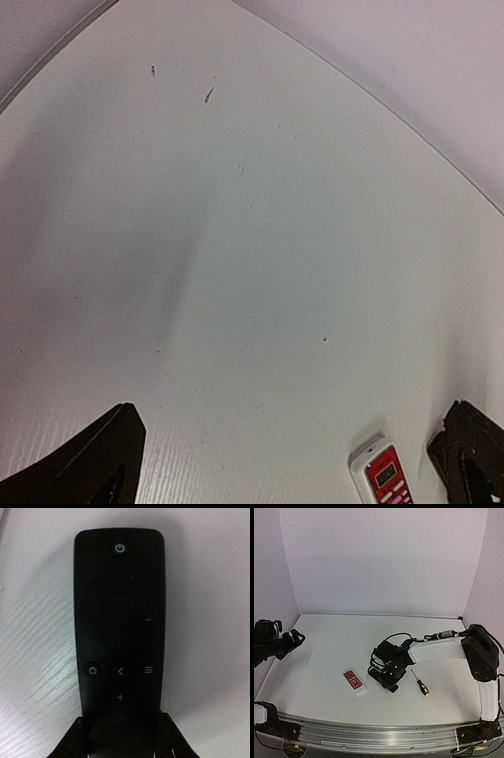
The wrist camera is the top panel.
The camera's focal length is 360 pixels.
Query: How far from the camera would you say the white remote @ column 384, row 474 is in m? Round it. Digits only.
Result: 0.29
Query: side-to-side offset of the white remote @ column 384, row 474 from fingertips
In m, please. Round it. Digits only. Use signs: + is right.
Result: 0.09
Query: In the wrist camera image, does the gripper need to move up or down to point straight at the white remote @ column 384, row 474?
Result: down
